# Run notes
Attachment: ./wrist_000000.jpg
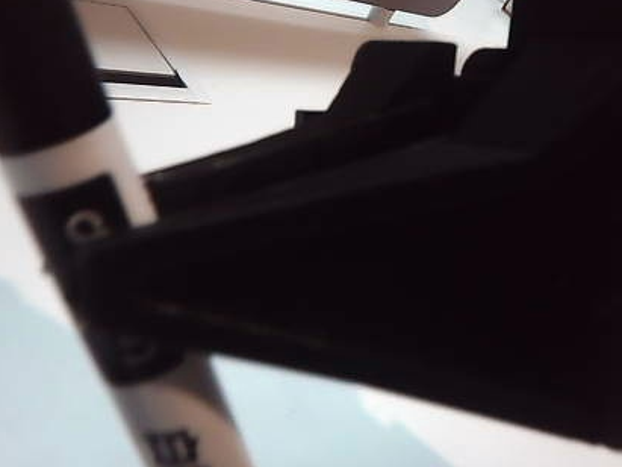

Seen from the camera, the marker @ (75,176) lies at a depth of 79 millimetres.
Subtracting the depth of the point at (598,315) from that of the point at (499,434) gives 239 millimetres.
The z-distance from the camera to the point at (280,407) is 292 millimetres.
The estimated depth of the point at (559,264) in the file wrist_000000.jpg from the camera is 102 millimetres.
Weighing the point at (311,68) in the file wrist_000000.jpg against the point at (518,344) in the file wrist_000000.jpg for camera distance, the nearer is the point at (518,344) in the file wrist_000000.jpg.
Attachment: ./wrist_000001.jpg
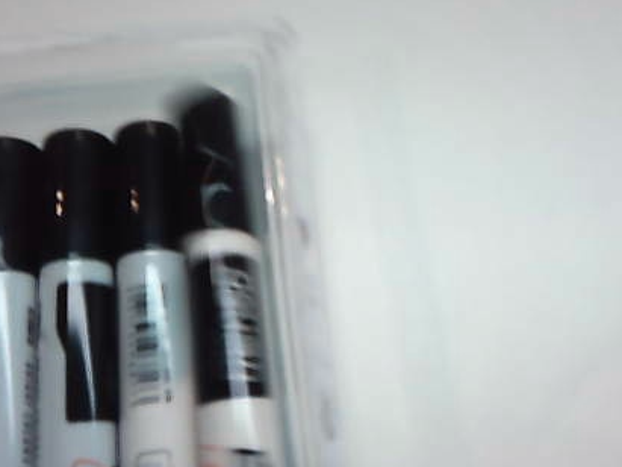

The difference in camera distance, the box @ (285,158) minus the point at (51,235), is 24 millimetres.
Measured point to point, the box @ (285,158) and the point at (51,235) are 56 millimetres apart.
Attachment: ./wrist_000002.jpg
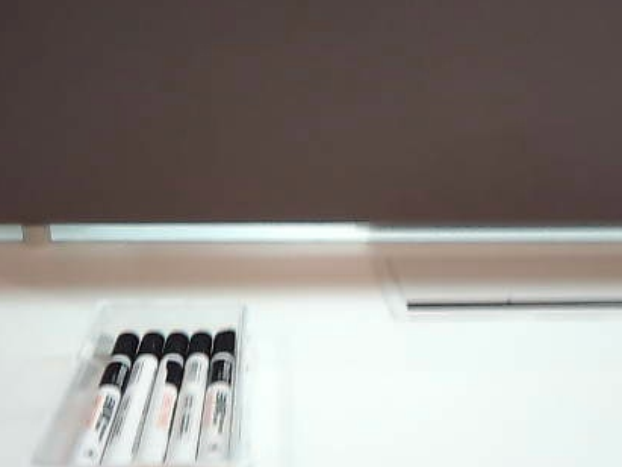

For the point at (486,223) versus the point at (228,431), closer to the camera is the point at (228,431).
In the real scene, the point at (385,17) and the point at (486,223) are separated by 215 millimetres, point to point.
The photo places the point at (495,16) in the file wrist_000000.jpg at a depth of 1028 millimetres.
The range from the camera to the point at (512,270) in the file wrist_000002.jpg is 603 millimetres.
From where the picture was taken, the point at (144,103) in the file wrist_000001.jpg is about 169 millimetres away.
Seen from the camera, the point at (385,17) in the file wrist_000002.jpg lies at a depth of 551 millimetres.
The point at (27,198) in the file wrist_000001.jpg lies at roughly 146 millimetres from the camera.
